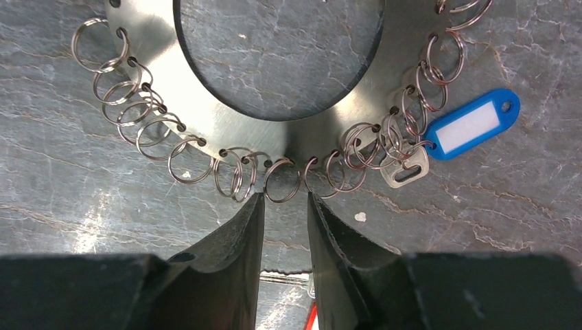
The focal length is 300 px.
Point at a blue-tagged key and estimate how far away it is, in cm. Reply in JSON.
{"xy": [463, 128], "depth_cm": 14.6}
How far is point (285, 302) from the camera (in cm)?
19.4
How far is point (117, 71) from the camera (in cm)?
13.1
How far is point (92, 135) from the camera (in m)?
0.142
